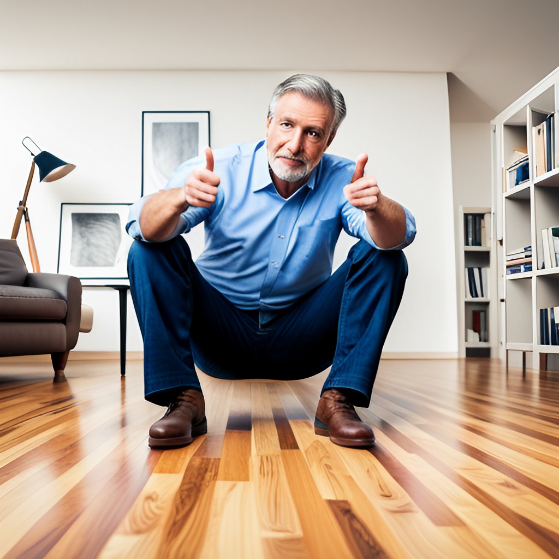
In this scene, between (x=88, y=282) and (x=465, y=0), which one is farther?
(x=88, y=282)

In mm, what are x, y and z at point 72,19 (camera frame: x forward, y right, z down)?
(4605, -1707, -2138)

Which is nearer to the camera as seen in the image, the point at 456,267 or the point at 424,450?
the point at 424,450

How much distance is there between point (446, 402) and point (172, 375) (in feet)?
3.88

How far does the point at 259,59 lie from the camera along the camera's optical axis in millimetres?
5293

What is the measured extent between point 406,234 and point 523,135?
13.2 ft

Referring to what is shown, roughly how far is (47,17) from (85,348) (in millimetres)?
2861

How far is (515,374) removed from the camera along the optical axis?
3.48 metres

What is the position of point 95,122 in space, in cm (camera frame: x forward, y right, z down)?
(544, -179, -153)

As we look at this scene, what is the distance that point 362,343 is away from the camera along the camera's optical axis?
4.30ft

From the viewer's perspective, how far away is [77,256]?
17.4ft

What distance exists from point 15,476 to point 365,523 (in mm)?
604

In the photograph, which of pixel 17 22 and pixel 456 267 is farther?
pixel 456 267

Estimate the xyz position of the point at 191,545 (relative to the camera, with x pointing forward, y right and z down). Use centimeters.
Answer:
(62, -10, 30)

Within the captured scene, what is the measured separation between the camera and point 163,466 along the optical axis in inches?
39.6

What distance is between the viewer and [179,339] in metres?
1.28

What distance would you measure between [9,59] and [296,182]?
4867 mm

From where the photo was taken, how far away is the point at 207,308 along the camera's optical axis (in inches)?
55.9

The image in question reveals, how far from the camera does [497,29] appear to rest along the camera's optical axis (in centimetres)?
479

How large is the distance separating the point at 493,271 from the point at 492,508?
225 inches

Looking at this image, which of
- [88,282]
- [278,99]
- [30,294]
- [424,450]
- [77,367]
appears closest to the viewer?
[424,450]

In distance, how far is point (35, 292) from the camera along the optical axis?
2916 mm

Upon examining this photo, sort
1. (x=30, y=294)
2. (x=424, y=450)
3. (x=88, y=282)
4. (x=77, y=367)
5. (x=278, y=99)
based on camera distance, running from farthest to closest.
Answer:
(x=88, y=282) → (x=77, y=367) → (x=30, y=294) → (x=278, y=99) → (x=424, y=450)
